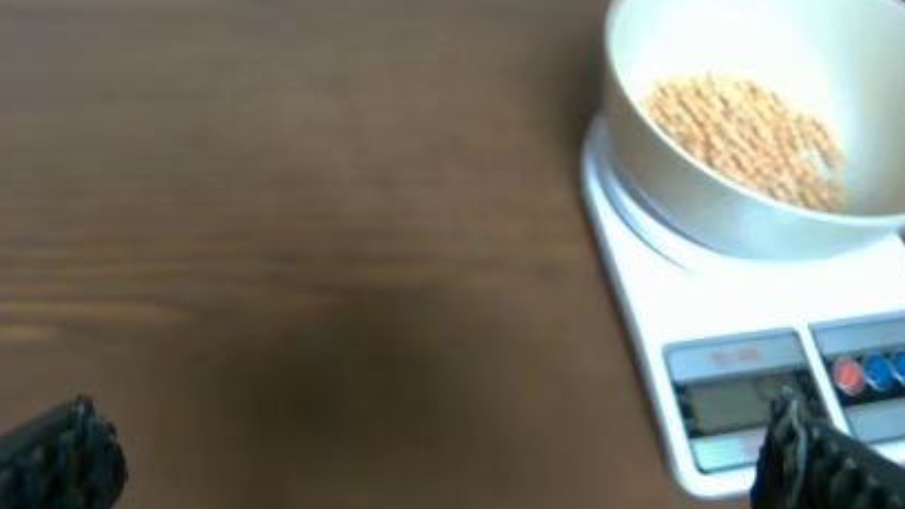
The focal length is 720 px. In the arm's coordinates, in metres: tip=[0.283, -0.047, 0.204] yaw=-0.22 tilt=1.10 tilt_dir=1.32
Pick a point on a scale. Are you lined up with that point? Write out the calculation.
Scale: at (833, 328)
Going straight down, the gripper lands: below the image
Offset right in the image ≈ 0.193 m
Offset up in the image ≈ 0.119 m
Image right, in the arm's axes = (cos(yaw), sin(yaw)) = (cos(-0.22), sin(-0.22)) = (0.976, -0.218)
Image up, in the arm's axes = (-sin(yaw), cos(yaw)) = (0.218, 0.976)
Move = offset right × image right + offset up × image up = 0.193 × (0.976, -0.218) + 0.119 × (0.218, 0.976) = (0.214, 0.074) m
Target = tip + move = (0.283, -0.047) + (0.214, 0.074) = (0.497, 0.027) m
Distance to move = √(0.214² + 0.074²) = 0.226 m
Lined up (within 0.02 m)? 0.226 ≥ 0.02, so no
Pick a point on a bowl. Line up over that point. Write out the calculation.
Bowl: at (744, 12)
Going straight down, the gripper lands: below the image
Offset right in the image ≈ 0.166 m
Offset up in the image ≈ 0.272 m
Image right, in the arm's axes = (cos(yaw), sin(yaw)) = (cos(-0.22), sin(-0.22)) = (0.976, -0.218)
Image up, in the arm's axes = (-sin(yaw), cos(yaw)) = (0.218, 0.976)
Move = offset right × image right + offset up × image up = 0.166 × (0.976, -0.218) + 0.272 × (0.218, 0.976) = (0.221, 0.229) m
Target = tip + move = (0.283, -0.047) + (0.221, 0.229) = (0.504, 0.182) m
Distance to move = √(0.221² + 0.229²) = 0.318 m
Lined up to begin with (within 0.02 m)? 0.318 ≥ 0.02, so no
